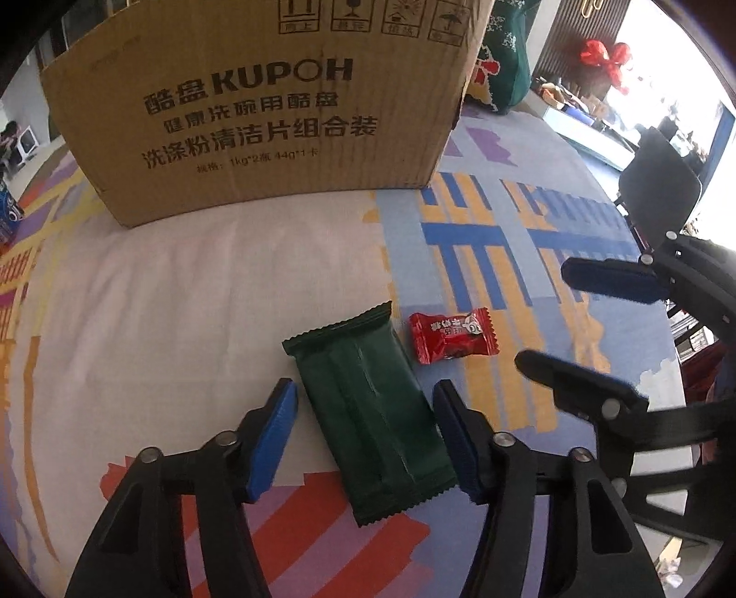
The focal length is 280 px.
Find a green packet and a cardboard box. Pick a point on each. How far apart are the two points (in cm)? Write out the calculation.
Green packet: at (366, 397), depth ≈ 11.3 cm
Cardboard box: at (180, 106), depth ≈ 8.6 cm
Offset in the image plane ≈ 16.1 cm
Depth offset = 11.3 − 8.6 = 2.7 cm
Distance = √(offset in the image plane² + depth offset²) = √(16.1² + 2.7²) = 16.3 cm
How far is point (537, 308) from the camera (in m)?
0.15
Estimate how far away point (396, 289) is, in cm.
14.8
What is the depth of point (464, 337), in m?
0.12
